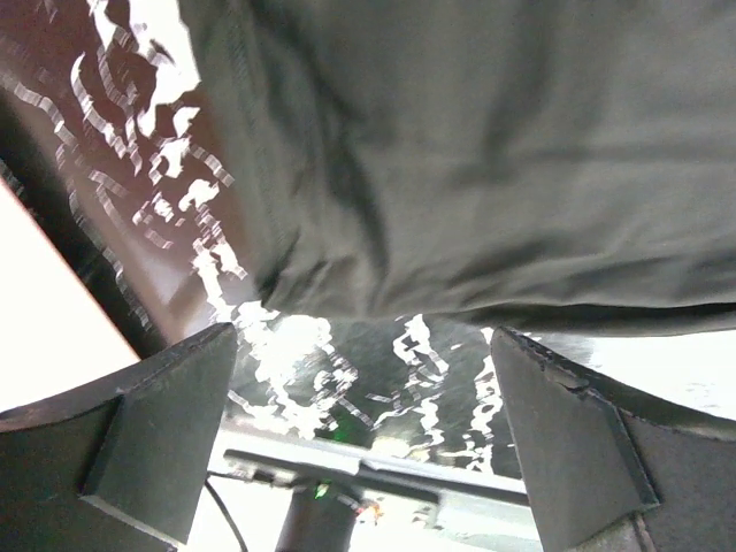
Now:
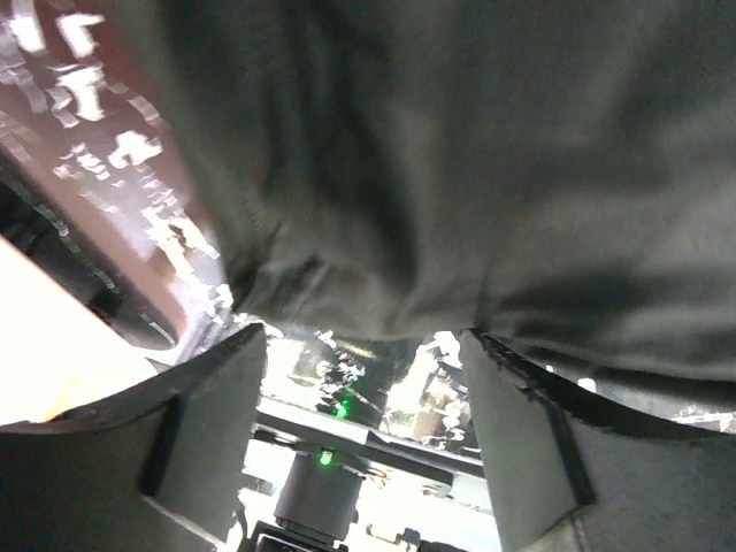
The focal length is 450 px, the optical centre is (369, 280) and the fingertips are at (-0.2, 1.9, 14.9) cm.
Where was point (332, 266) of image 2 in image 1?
[333, 263]
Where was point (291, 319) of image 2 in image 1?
[302, 310]
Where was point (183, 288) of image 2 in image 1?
[210, 312]
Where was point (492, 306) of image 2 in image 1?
[440, 284]
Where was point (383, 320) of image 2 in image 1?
[367, 297]
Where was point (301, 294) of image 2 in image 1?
[311, 289]
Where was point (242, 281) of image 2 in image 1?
[267, 284]
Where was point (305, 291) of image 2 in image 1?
[313, 287]
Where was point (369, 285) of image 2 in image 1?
[358, 266]
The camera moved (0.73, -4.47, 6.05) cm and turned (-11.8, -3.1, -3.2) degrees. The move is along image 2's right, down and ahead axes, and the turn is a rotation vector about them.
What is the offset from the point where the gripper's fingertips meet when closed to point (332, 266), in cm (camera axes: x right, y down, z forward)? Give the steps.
Match in image 1: (333, 263)
Lens distortion: small
Corrected for the turn = (333, 263) rotated by (11.8, 3.1, 3.2) degrees = (360, 167)
Disparity in y = 167 - 266 = -99 px
Pixels from centre = 167 - 280 = -113 px
Depth = (focal length * move down - pixels from centre * move ahead) / disparity = (450 * (-4.47) - (-113) * 6.05) / (-99) = (-2011.5 - (-683.65)) / (-99) = -1327.85 / (-99) = 13.4 cm
Right of the camera = (x - centre x) * depth / focal length = (332 - 369) * 13.4 / 450 = -1.1 cm
Down from the camera = (y - centre y) * depth / focal length = (266 - 280) * 13.4 / 450 = -0.4 cm
From the fingertips = (right, down, depth) - fingertips = (-1.1, -0.4, 13.4) - (-0.2, 1.9, 14.9) = (-0.9, -2.3, -1.5) cm
Would closing now pinch that exact spot? no
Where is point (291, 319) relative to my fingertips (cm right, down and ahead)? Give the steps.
Match in image 1: (302, 310)
Lens distortion: small
Corrected for the turn = (302, 310) rotated by (11.8, 3.1, 3.2) degrees = (327, 214)
Disparity in y = 214 - 319 = -105 px
Pixels from centre = 214 - 280 = -66 px
Depth = (focal length * move down - pixels from centre * move ahead) / disparity = (450 * (-4.47) - (-66) * 6.05) / (-105) = (-2011.5 - (-399.3)) / (-105) = -1612.2 / (-105) = 15.4 cm
Right of the camera = (x - centre x) * depth / focal length = (291 - 369) * 15.4 / 450 = -2.7 cm
Down from the camera = (y - centre y) * depth / focal length = (319 - 280) * 15.4 / 450 = 1.3 cm
From the fingertips = (right, down, depth) - fingertips = (-2.7, 1.3, 15.4) - (-0.2, 1.9, 14.9) = (-2.5, -0.6, 0.5) cm
Would closing now pinch that exact spot? maybe
